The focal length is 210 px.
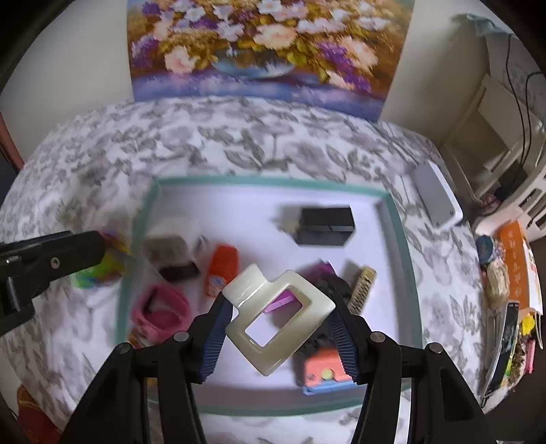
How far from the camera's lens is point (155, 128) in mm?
298

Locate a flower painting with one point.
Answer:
(266, 48)

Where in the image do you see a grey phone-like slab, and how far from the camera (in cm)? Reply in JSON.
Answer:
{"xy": [437, 196], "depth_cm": 24.9}

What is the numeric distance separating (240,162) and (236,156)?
0.01 meters

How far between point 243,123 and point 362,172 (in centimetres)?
20.9

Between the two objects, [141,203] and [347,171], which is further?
[347,171]

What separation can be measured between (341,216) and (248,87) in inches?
13.60

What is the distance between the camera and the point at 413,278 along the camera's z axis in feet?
0.62

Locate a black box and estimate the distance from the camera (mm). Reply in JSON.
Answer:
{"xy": [326, 225], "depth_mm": 190}

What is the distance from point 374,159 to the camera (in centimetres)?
30.4

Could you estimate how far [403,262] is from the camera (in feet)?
0.67

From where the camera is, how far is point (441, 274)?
225 mm

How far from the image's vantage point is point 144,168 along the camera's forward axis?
252 millimetres

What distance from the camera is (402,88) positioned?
32.1 cm

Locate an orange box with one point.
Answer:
(515,260)

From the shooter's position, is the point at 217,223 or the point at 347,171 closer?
the point at 217,223

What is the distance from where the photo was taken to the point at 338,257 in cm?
21.9

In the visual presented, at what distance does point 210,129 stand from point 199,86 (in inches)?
6.64

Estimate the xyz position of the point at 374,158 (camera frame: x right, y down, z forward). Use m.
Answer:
(0.163, -0.136, 0.304)

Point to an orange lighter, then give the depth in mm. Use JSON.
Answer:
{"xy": [222, 270], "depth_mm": 180}

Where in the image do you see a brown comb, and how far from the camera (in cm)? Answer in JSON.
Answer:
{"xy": [363, 290], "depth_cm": 18.3}

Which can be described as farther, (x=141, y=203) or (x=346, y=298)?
(x=141, y=203)

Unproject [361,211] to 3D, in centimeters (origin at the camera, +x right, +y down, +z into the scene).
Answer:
(10.8, -3.7, 25.0)
